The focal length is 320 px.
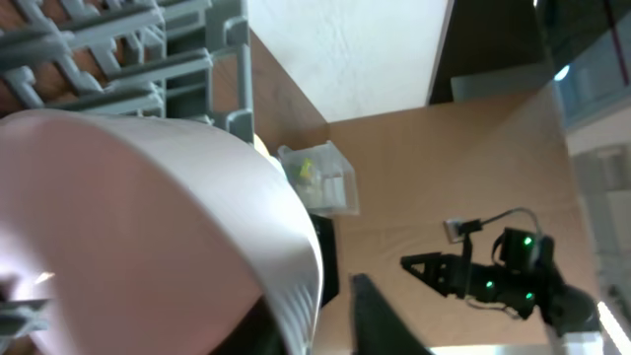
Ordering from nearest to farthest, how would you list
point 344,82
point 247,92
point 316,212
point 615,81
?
point 247,92 < point 316,212 < point 344,82 < point 615,81

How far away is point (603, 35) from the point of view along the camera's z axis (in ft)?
7.134

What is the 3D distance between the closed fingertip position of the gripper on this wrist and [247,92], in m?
0.224

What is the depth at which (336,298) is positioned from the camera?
0.955 metres

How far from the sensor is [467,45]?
0.930 m

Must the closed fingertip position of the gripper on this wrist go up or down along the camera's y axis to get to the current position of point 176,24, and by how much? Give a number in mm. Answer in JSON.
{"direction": "up", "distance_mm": 182}

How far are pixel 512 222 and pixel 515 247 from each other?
0.594 metres

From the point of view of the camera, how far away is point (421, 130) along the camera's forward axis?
1.114 m

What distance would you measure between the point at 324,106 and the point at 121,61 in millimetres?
777

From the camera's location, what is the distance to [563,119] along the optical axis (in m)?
1.002

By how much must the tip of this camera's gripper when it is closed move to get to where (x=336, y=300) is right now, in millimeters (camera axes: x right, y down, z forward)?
(56, 330, 858)

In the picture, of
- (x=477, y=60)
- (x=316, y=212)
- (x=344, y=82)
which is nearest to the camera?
(x=316, y=212)

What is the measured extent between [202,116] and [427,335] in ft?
3.439

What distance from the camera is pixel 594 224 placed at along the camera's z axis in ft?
9.061

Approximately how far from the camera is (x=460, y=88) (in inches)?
43.01

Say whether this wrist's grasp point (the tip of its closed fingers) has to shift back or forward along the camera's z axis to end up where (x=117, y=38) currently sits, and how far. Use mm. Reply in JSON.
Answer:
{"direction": "forward", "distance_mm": 170}

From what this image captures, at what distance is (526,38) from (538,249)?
2.417ft

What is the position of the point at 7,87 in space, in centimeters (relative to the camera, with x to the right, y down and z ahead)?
(-17.7, -5.2, 18.1)

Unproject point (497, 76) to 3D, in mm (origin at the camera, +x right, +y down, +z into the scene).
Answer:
(604, -343, 1071)

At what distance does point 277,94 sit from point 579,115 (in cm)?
264.4

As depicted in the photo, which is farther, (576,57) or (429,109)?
(576,57)

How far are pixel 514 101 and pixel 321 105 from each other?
2.080ft

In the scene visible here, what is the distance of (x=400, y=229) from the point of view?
1.090 m

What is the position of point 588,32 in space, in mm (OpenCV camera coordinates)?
(1957, -1059, 2299)

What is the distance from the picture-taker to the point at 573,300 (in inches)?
17.83

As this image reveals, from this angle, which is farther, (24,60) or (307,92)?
(307,92)

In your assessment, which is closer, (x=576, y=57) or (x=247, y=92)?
(x=247, y=92)
